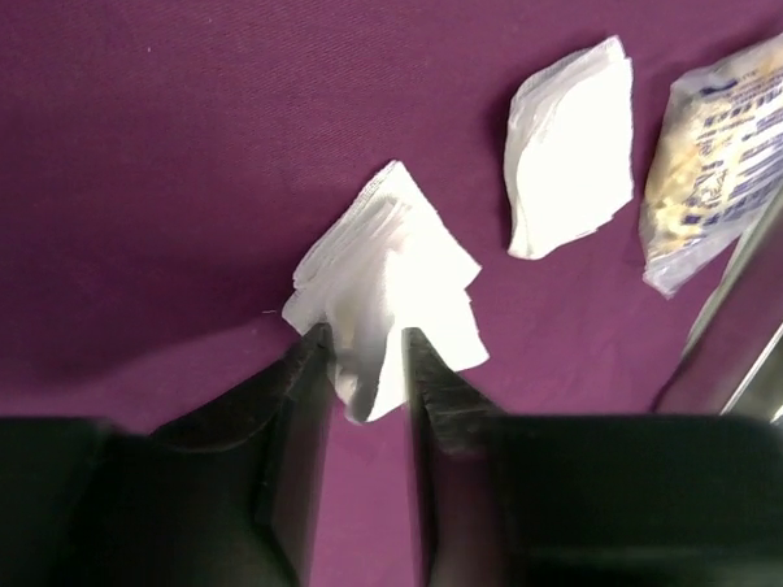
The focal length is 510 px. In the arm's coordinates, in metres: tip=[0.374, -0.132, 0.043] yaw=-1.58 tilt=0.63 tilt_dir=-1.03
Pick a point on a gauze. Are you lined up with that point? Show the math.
Gauze: at (395, 257)
Spot straight below the gripper: (366, 337)
Offset right in the picture ≈ 0.012 m
Offset up in the picture ≈ 0.022 m
Picture right, in the arm's axes = (cos(yaw), sin(yaw)) = (cos(-1.58), sin(-1.58)) = (-0.009, -1.000)
Picture up, in the arm's axes = (-sin(yaw), cos(yaw)) = (1.000, -0.009)
Move = offset right × picture right + offset up × picture up = 0.012 × (-0.009, -1.000) + 0.022 × (1.000, -0.009) = (0.022, -0.012) m
Target = tip + move = (0.374, -0.132) + (0.022, -0.012) = (0.396, -0.144) m
Distance to move = √(0.022² + (-0.012)²) = 0.025 m
Lined up (within 0.02 m)? 0.025 ≥ 0.02, so no
